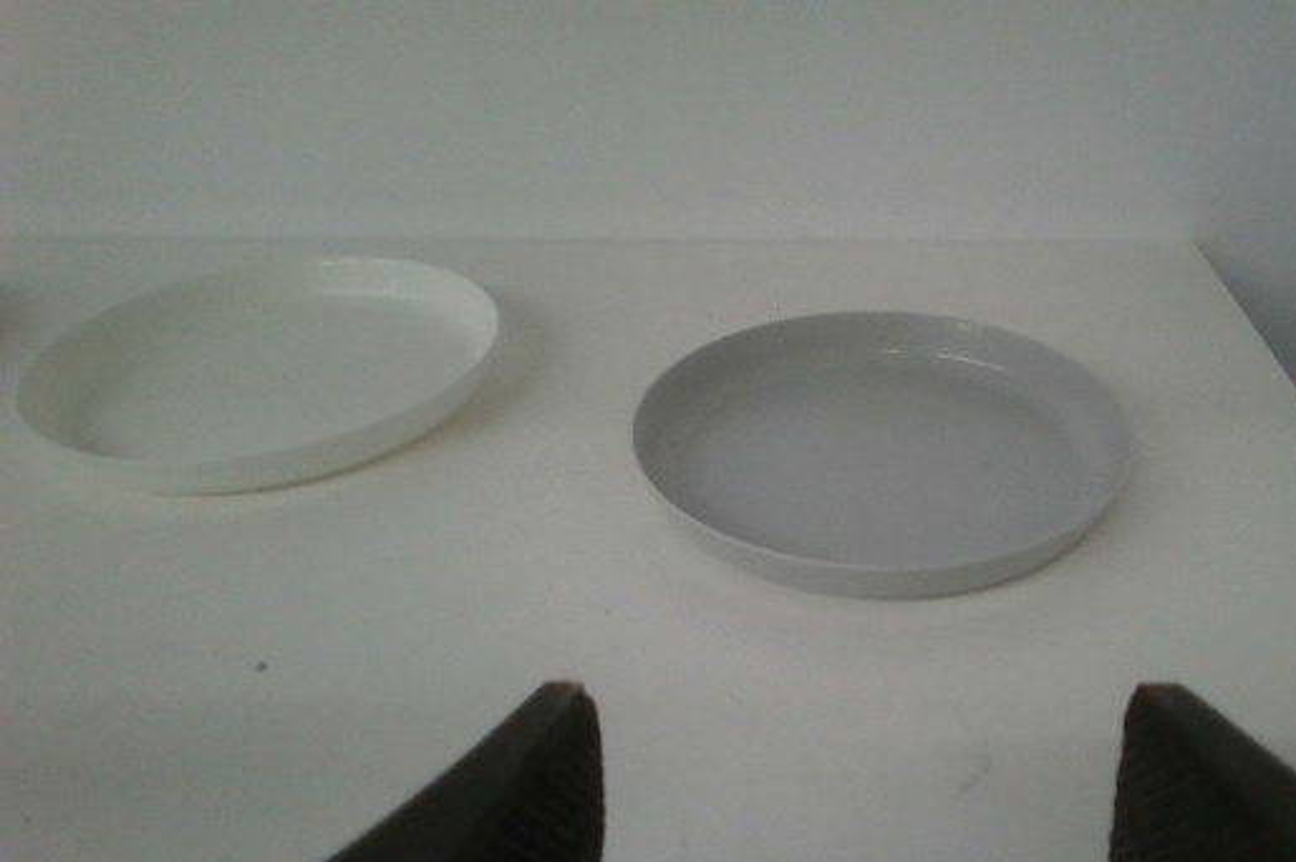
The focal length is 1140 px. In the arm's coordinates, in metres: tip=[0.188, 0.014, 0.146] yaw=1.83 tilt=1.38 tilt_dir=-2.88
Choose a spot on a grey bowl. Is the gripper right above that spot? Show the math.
Grey bowl: at (881, 452)
Going straight down, the gripper lands: below the picture
Offset right in the picture ≈ 0.019 m
Offset up in the picture ≈ 0.301 m
Picture right, in the arm's axes = (cos(yaw), sin(yaw)) = (cos(1.83), sin(1.83)) = (-0.256, 0.967)
Picture up, in the arm's axes = (-sin(yaw), cos(yaw)) = (-0.967, -0.256)
Move = offset right · picture right + offset up · picture up = 0.019 · (-0.256, 0.967) + 0.301 · (-0.967, -0.256) = (-0.296, -0.059) m
Goal = tip + move = (0.188, 0.014) + (-0.296, -0.059) = (-0.108, -0.045) m
Length of the move = √((-0.296)² + (-0.059)²) = 0.302 m
Lined up (within 0.02 m)? 0.302 ≥ 0.02, so no
